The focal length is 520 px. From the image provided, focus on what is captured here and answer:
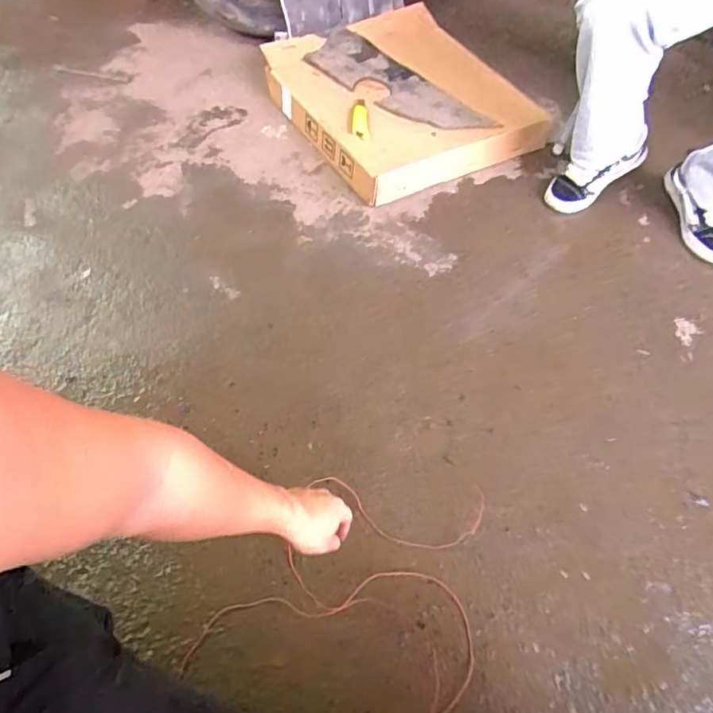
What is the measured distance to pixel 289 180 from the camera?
1259mm

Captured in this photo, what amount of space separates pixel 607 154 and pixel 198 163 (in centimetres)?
96.9

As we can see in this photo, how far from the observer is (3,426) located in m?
0.226

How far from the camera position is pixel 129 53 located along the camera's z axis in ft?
4.922

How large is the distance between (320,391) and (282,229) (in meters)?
0.425

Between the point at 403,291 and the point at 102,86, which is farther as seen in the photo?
the point at 102,86

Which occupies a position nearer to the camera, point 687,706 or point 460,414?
point 687,706

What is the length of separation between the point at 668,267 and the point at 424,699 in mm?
1047

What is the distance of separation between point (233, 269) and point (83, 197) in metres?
0.435

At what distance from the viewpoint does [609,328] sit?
1097 millimetres

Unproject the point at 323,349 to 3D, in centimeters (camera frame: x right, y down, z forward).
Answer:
(-6.4, -1.3, 99.8)

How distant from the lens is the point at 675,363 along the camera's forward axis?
1.056 meters

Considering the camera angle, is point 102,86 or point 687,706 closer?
point 687,706

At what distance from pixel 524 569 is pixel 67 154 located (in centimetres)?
137.3

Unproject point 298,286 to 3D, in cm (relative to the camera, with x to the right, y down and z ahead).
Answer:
(-12.0, -14.6, 106.8)

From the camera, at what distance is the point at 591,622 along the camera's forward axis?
768 millimetres

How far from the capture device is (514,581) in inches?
31.06

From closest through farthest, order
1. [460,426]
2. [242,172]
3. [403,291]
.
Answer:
[460,426] < [403,291] < [242,172]

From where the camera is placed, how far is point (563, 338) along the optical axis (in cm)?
106.6

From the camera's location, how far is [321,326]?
3.356 feet

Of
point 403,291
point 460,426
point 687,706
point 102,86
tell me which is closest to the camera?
point 687,706

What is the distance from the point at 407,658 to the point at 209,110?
53.44 inches

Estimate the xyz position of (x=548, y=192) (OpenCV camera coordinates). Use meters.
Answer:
(0.473, -0.404, 1.295)
